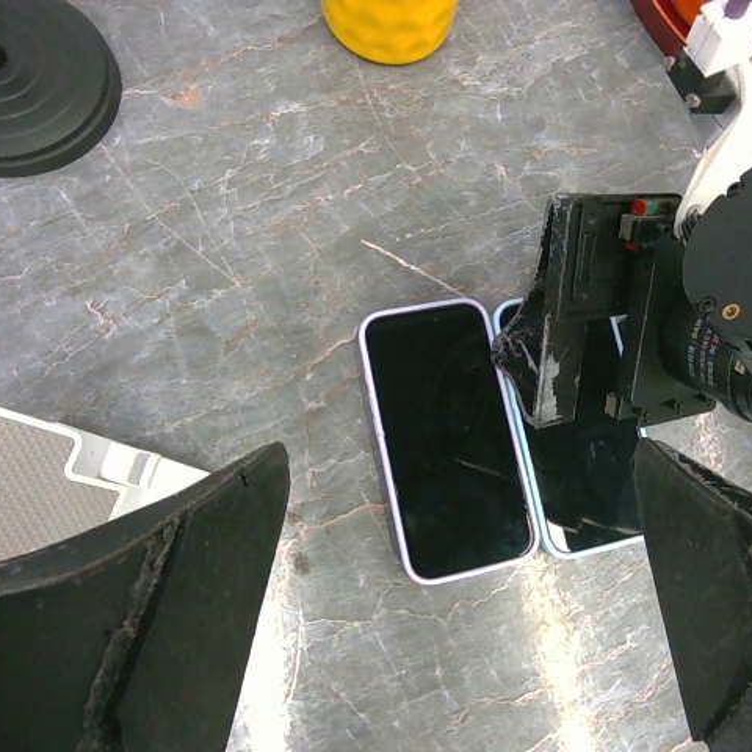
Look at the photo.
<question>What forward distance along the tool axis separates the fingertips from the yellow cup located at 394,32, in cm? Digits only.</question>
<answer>30.4</answer>
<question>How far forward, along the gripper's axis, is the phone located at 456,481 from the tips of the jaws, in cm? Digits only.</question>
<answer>8.8</answer>
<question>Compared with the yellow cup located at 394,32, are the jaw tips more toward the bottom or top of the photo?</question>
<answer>bottom</answer>
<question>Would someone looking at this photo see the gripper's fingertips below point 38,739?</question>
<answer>no</answer>
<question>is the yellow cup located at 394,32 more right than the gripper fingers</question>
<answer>no</answer>
